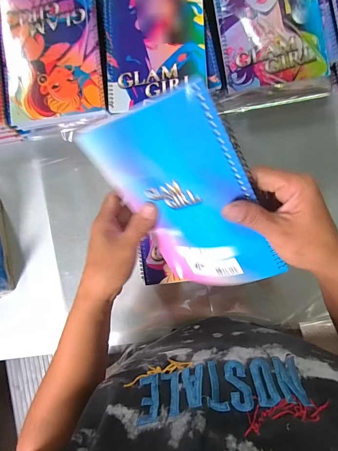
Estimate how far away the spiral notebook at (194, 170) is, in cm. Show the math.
Edges: (152, 98), (244, 284)
Real size: about 19.6 cm
Size in the image = sqrt((244 - 152)^2 + (284 - 98)^2) = 208 px
Focal length: about 290 px
Distance = focal length * real size / size in the image = 290 * 19.6 / 208 = 27.3 cm
